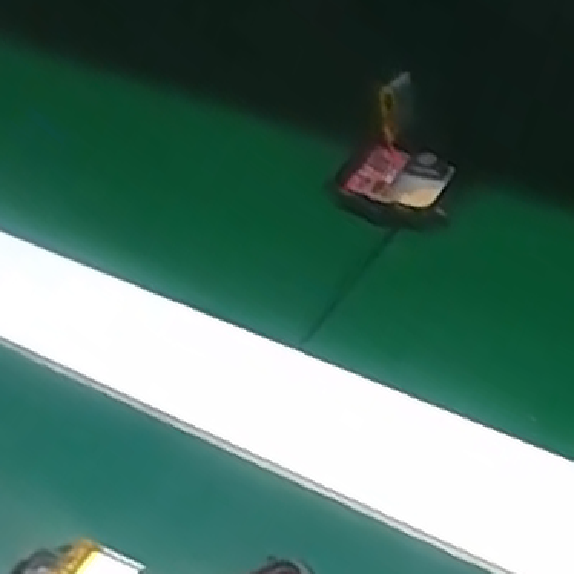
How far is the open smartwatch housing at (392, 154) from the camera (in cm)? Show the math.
Edge pixels: (399, 72), (399, 228)
Actual size ≈ 5.8 cm
Size in pixels = 228 − 72 = 156 px
Focal length ≈ 1050 px
Distance = focal length × actual size ÷ size in pixels = 1050 × 5.8 ÷ 156 = 39.0 cm
